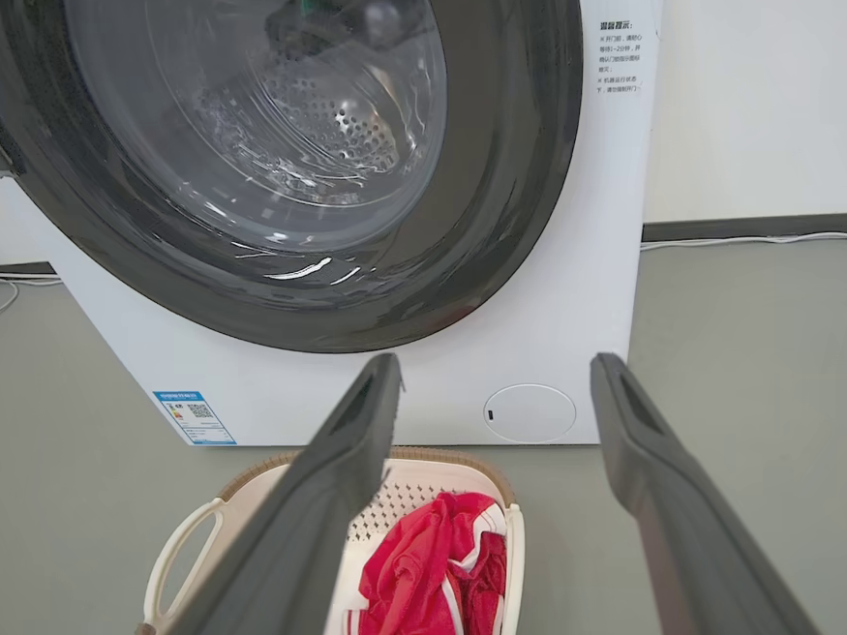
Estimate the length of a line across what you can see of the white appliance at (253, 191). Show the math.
Actual span ≈ 54.6 cm
Edges: (25, 191), (643, 191)
Span in pixels = 643 − 25 = 618 px
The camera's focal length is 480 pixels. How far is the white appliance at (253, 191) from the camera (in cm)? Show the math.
Distance = focal length × actual span / span in pixels = 480 × 54.6 / 618 = 42.4 cm
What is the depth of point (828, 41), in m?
0.710
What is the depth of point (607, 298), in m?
0.473
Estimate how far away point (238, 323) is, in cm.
49.5
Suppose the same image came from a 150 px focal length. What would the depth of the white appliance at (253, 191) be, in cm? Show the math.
Distance = focal length × actual span / span in pixels = 150 × 54.6 / 618 = 13.3 cm
